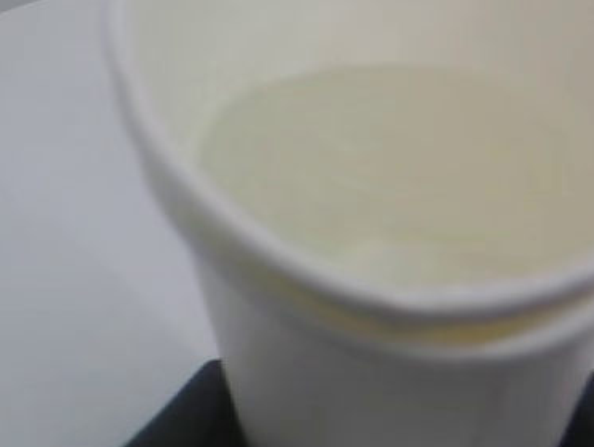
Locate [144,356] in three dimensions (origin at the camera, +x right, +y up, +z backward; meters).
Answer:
(-0.047, -0.041, -0.251)

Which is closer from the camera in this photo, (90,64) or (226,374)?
(226,374)

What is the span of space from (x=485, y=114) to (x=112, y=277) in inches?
6.76

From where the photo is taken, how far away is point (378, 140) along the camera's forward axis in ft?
0.467

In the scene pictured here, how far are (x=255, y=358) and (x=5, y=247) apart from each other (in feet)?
0.701

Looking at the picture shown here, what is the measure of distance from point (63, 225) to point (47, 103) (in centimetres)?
7.5

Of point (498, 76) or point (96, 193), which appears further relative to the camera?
point (96, 193)

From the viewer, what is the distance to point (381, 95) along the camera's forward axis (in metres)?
0.137

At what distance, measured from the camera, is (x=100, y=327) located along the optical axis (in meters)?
0.260

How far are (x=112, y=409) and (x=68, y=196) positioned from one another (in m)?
0.096

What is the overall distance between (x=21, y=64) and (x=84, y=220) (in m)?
0.107

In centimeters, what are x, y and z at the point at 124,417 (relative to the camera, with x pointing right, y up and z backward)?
(-4.9, -5.6, -23.6)

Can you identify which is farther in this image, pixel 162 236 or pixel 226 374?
pixel 162 236

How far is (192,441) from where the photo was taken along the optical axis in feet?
0.312

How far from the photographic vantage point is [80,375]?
247mm

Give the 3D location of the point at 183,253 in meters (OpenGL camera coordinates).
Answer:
(-0.039, -0.011, -0.283)

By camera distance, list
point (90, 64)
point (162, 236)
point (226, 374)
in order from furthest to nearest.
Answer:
1. point (90, 64)
2. point (162, 236)
3. point (226, 374)

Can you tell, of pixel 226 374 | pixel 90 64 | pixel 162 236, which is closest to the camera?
pixel 226 374

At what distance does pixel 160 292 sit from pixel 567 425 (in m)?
0.187

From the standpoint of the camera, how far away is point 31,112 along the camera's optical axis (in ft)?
1.113

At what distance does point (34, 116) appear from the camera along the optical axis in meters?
0.338

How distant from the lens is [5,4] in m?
0.416

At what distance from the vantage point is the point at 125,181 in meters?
0.309
